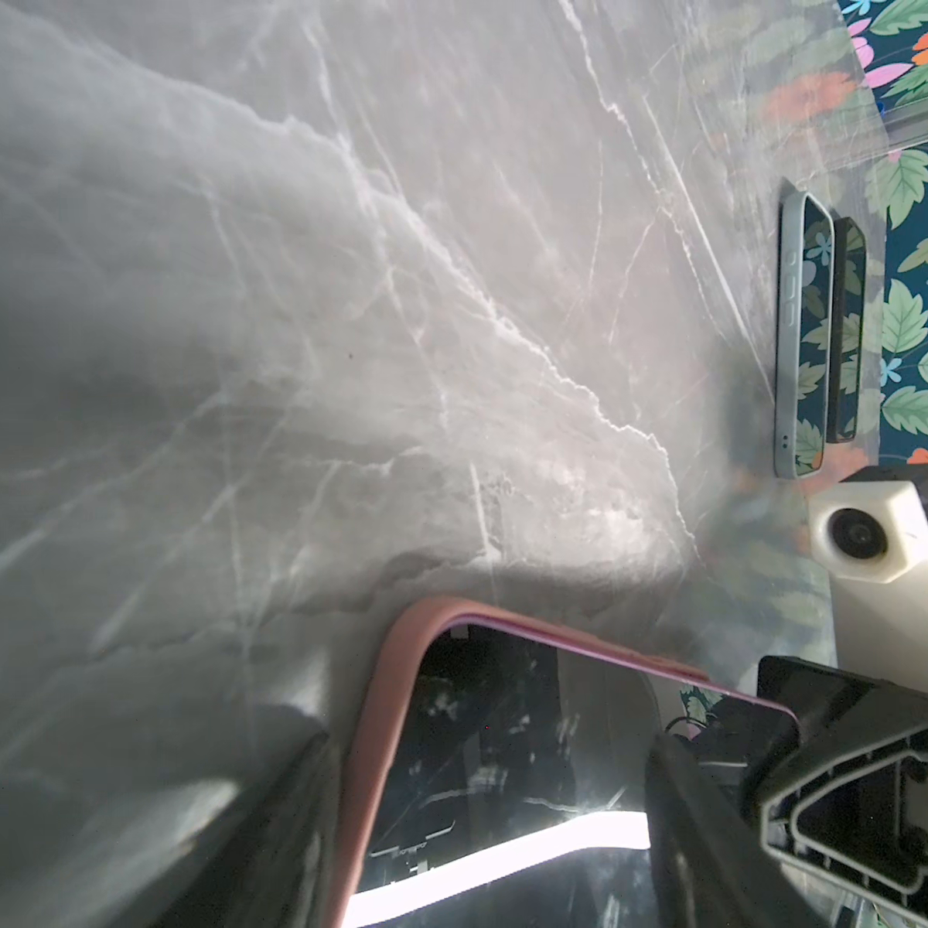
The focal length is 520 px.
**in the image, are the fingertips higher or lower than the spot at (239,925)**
In the image, the fingertips appear higher than the spot at (239,925).

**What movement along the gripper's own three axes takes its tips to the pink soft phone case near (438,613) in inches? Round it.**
I'd say 0 inches left, 0 inches up and 1 inch forward.

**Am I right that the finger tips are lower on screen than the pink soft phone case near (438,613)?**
Yes.

